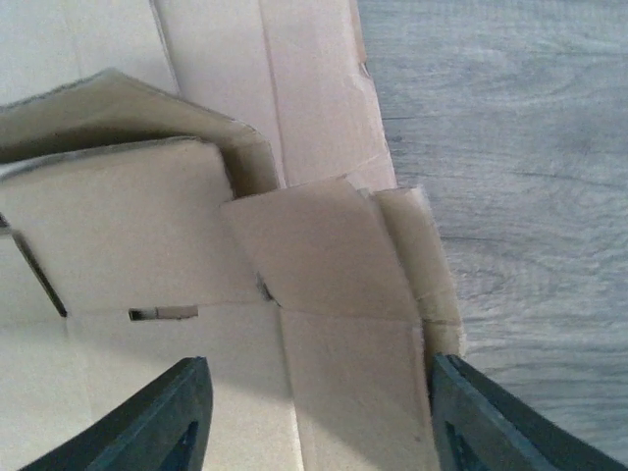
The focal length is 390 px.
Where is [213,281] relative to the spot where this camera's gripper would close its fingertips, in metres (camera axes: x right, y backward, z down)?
(-0.044, -0.065, -0.017)

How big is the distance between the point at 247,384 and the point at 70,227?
0.100m

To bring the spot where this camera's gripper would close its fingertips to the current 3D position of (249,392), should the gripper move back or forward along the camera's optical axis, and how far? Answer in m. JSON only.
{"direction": "forward", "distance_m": 0.069}

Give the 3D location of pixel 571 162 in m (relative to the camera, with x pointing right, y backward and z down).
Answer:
(0.166, -0.248, -0.050)

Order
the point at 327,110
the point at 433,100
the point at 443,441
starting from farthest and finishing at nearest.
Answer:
the point at 433,100 → the point at 327,110 → the point at 443,441

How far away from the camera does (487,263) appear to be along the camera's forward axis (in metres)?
0.231

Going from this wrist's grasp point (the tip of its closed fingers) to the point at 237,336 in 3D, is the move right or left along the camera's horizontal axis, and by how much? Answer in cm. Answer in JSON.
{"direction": "left", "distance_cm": 3.5}

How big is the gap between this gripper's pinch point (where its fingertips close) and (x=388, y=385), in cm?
2.6

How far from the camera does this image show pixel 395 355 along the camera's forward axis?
0.354 feet

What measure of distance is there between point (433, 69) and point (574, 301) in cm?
17.2

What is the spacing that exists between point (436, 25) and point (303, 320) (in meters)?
0.232

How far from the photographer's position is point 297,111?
20.9 cm

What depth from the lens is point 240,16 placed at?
0.218 metres

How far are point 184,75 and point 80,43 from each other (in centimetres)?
6.1

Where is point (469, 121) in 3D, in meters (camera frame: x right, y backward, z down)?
(0.098, -0.248, -0.076)

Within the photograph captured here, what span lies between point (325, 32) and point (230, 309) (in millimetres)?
162

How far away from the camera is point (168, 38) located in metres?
0.216

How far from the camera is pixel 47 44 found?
8.42 inches

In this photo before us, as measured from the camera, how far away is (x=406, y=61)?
0.829ft

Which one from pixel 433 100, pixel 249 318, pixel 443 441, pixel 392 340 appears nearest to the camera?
pixel 443 441

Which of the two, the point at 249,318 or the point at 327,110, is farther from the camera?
the point at 327,110

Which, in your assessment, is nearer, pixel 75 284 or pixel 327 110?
pixel 75 284

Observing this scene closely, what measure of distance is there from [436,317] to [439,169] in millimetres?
155

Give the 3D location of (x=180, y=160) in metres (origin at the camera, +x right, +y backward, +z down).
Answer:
(-0.050, -0.139, -0.028)

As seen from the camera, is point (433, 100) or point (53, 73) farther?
point (433, 100)

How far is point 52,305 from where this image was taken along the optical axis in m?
0.174

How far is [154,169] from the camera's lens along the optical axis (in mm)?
142
